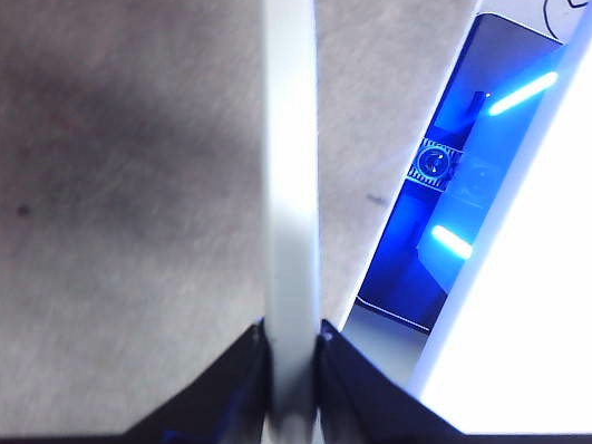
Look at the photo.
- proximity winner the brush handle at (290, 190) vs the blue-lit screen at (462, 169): the brush handle
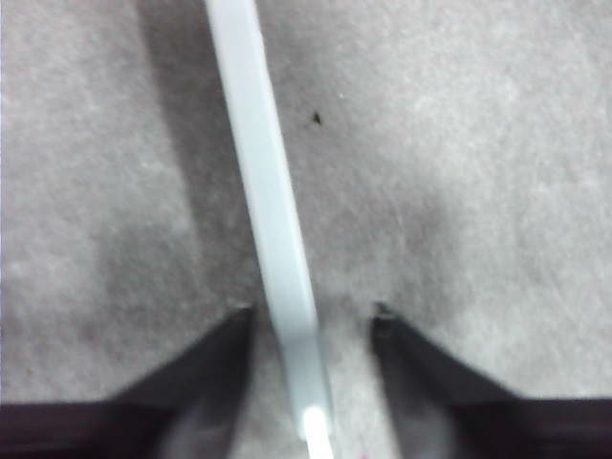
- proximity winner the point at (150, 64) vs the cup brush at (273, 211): the cup brush at (273, 211)
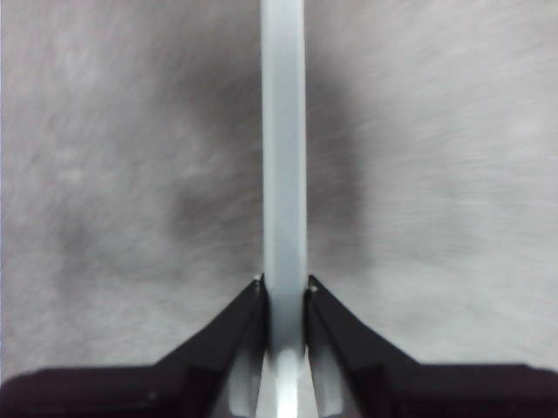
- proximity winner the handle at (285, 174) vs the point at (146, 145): the handle at (285, 174)
